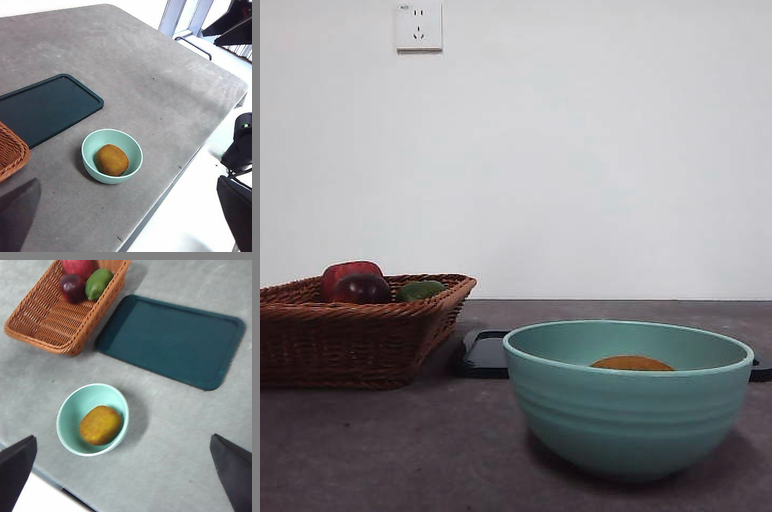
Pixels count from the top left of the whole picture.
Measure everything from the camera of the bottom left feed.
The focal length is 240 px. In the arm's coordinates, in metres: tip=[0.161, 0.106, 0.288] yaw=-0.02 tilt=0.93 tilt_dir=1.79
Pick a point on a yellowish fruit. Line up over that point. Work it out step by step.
Yellowish fruit: pixel (101, 425)
Going straight down, the gripper lands at: (175, 493)
Error right in the image ≈ -0.101 m
Error up in the image ≈ 0.095 m
Image right, in the arm's axes = (cos(yaw), sin(yaw)) = (cos(-0.02), sin(-0.02)) = (1.000, -0.020)
Image up, in the arm's axes = (-sin(yaw), cos(yaw)) = (0.020, 1.000)
Move = error right × image right + error up × image up = -0.101 × (1.000, -0.020) + 0.095 × (0.020, 1.000) = (-0.099, 0.097) m
New position = tip + move = (0.161, 0.106) + (-0.099, 0.097) = (0.062, 0.203) m
Distance to move = √((-0.099)² + 0.097²) = 0.139 m
Lined up to begin with (within 0.02 m)? 0.139 ≥ 0.02, so no
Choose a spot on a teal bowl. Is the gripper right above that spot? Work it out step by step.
Teal bowl: pixel (69, 417)
Going straight down, the gripper lands at: (175, 493)
Error right in the image ≈ -0.164 m
Error up in the image ≈ 0.118 m
Image right, in the arm's axes = (cos(yaw), sin(yaw)) = (cos(-0.02), sin(-0.02)) = (1.000, -0.020)
Image up, in the arm's axes = (-sin(yaw), cos(yaw)) = (0.020, 1.000)
Move = error right × image right + error up × image up = -0.164 × (1.000, -0.020) + 0.118 × (0.020, 1.000) = (-0.162, 0.121) m
New position = tip + move = (0.161, 0.106) + (-0.162, 0.121) = (-0.001, 0.227) m
Distance to move = √((-0.162)² + 0.121²) = 0.202 m
Lined up (within 0.02 m)? 0.202 ≥ 0.02, so no
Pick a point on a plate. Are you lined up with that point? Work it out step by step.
Plate: pixel (172, 338)
Going straight down, the gripper lands at: (175, 493)
Error right in the image ≈ 0.021 m
Error up in the image ≈ 0.276 m
Image right, in the arm's axes = (cos(yaw), sin(yaw)) = (cos(-0.02), sin(-0.02)) = (1.000, -0.020)
Image up, in the arm's axes = (-sin(yaw), cos(yaw)) = (0.020, 1.000)
Move = error right × image right + error up × image up = 0.021 × (1.000, -0.020) + 0.276 × (0.020, 1.000) = (0.027, 0.276) m
New position = tip + move = (0.161, 0.106) + (0.027, 0.276) = (0.188, 0.382) m
Distance to move = √(0.027² + 0.276²) = 0.277 m
Lined up (within 0.02 m)? 0.277 ≥ 0.02, so no
